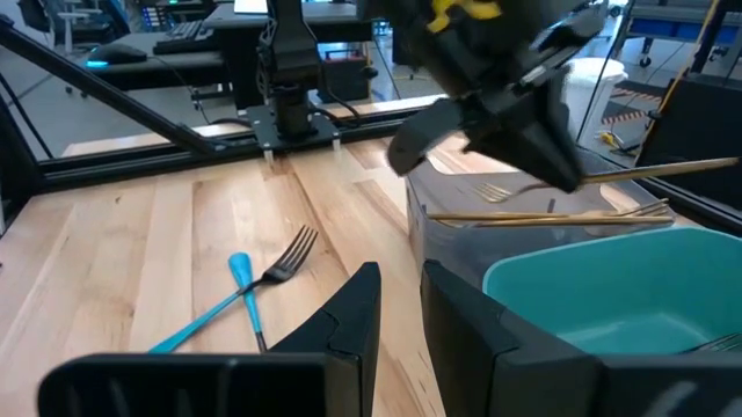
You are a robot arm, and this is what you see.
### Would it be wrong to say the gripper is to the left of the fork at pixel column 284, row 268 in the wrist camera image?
yes

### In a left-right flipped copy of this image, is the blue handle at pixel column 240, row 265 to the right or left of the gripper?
right

